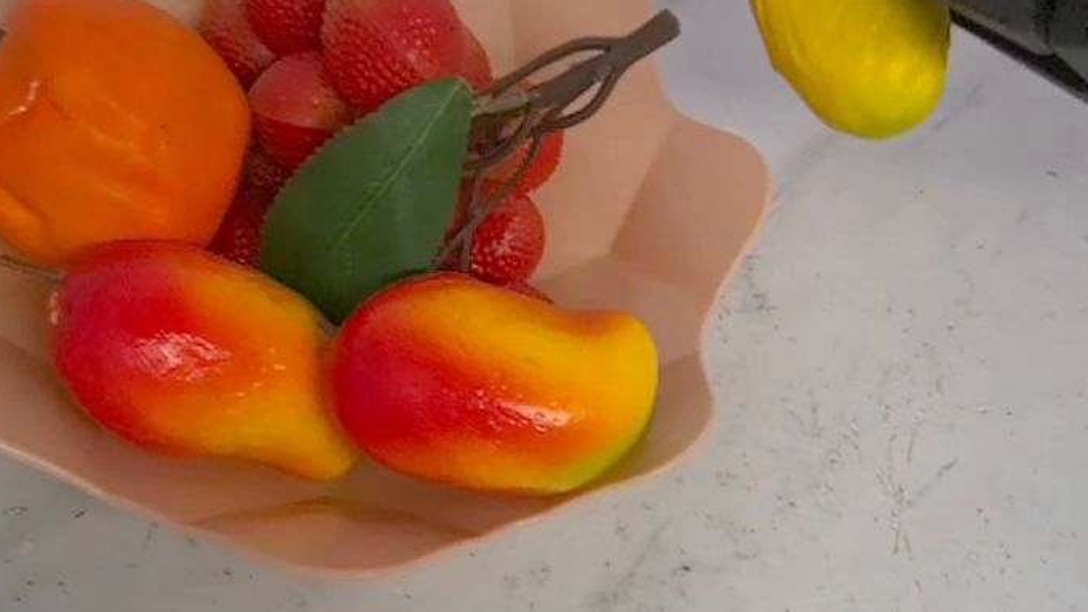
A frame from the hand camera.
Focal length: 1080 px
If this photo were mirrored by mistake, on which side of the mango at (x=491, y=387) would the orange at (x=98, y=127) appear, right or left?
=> right
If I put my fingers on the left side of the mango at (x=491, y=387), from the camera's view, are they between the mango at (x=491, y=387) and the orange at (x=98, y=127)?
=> yes
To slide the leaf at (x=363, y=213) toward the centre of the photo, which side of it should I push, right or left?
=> left
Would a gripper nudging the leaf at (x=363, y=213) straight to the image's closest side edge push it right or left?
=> left
